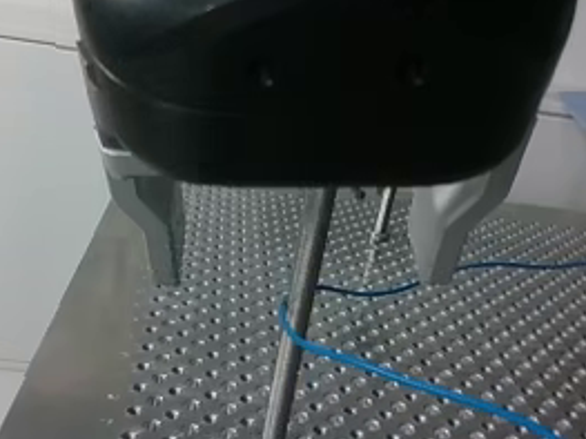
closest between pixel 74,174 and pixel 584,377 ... Pixel 584,377
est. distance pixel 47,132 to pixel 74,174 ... 8.8 centimetres
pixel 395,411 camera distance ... 39.4 centimetres
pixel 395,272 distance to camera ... 57.1 centimetres
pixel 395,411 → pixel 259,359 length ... 8.6 centimetres
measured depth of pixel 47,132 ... 116.9 centimetres
